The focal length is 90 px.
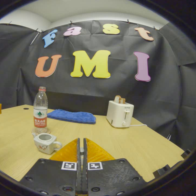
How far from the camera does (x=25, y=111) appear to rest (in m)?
0.539

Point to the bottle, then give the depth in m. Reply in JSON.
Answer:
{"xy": [40, 111], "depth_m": 0.282}

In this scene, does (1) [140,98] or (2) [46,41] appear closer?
(1) [140,98]

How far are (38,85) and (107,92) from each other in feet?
2.379

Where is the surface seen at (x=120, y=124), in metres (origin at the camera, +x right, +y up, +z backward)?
(0.141, -0.180, -0.494)

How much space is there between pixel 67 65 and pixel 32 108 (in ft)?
1.955

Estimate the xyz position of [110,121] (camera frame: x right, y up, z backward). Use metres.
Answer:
(0.088, -0.180, -0.568)

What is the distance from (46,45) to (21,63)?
18.05 inches

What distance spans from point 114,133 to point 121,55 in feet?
2.299

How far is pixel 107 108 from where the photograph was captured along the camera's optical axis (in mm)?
737

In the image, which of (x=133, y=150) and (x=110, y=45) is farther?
(x=110, y=45)

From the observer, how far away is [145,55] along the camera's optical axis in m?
0.613

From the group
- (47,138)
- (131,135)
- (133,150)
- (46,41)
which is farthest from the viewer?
(46,41)

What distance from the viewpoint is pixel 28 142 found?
7.83 inches

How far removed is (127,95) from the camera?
2.289ft

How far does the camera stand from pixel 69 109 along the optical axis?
29.73 inches

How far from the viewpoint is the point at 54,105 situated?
2.485ft

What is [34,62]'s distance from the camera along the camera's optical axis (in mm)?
790

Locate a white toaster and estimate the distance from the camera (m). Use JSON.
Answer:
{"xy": [119, 114], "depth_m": 0.493}

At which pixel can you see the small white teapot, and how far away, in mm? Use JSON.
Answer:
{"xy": [45, 142], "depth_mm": 170}
